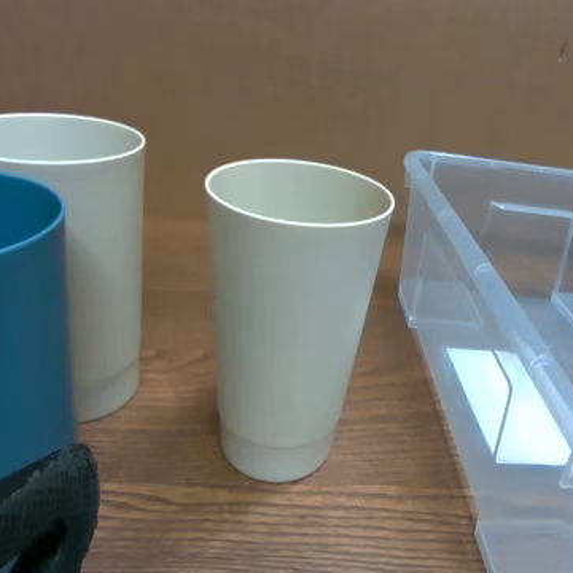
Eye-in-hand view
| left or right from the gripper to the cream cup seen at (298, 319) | Left. |
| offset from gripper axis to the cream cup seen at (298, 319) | 0.03 metres to the left, 0.04 metres down. |
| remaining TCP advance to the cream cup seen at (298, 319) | 0.13 metres. |
